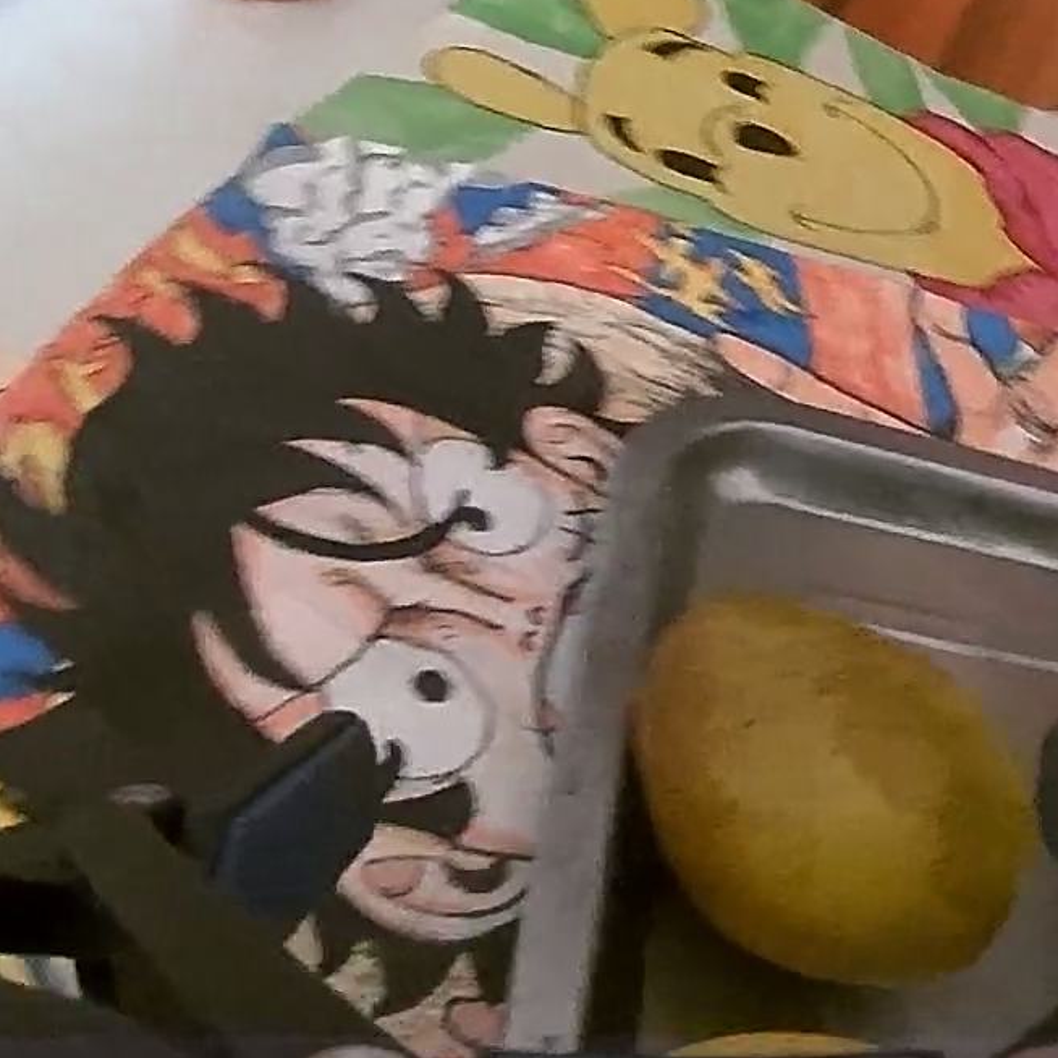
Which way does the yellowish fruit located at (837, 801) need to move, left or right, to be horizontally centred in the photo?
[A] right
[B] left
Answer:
[B]
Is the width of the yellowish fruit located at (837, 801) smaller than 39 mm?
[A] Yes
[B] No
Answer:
[B]
